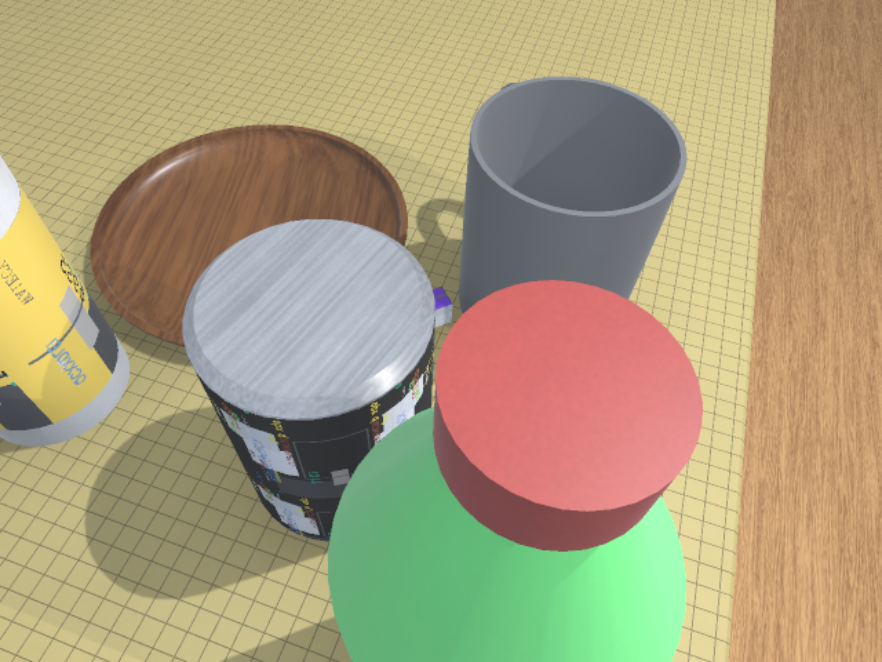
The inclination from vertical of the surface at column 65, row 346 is 0°.
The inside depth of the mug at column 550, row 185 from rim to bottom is 9 cm.
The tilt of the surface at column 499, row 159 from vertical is 0°.
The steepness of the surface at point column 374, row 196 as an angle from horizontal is 20°.
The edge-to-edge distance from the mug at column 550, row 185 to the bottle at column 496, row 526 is 10 cm.
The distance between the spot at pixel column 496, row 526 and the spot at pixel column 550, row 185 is 27 cm.
